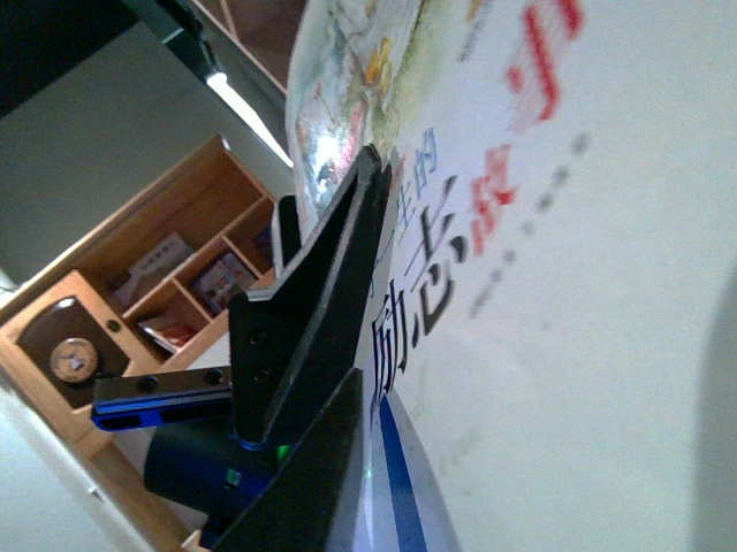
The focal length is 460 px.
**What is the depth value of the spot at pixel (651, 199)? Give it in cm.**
It's 6.4 centimeters away.

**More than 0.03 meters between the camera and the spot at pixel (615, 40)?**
Yes

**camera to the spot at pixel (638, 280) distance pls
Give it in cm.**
I'd estimate 6.3 centimeters.

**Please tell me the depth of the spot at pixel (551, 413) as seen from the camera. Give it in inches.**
It's about 2.8 inches away.

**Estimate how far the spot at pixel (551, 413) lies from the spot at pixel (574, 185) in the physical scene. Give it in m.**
Roughly 0.038 meters in a straight line.

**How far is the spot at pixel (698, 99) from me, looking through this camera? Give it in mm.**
Approximately 61 millimeters.

